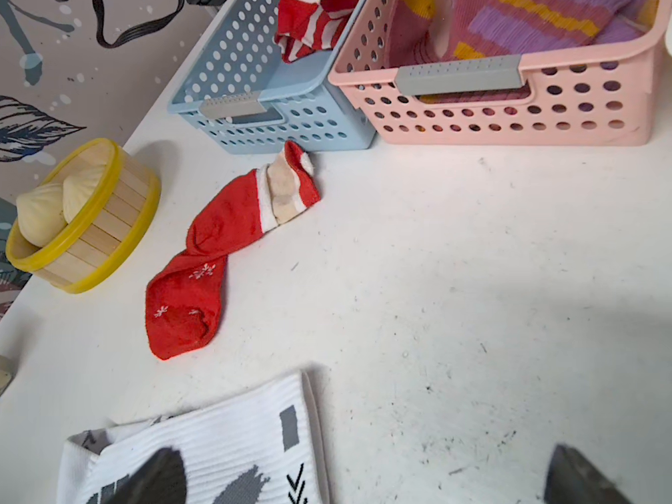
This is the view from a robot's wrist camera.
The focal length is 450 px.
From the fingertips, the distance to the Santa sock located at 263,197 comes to 337 millimetres.
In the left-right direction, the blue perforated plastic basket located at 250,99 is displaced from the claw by 93 millimetres left.
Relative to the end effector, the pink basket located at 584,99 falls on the right.
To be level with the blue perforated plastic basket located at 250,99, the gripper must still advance 300 millimetres.
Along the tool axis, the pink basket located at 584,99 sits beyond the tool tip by 196 millimetres.
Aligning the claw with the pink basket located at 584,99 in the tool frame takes 125 millimetres right and 27 millimetres up.
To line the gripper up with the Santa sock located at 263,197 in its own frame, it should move 93 millimetres left and 84 millimetres down.
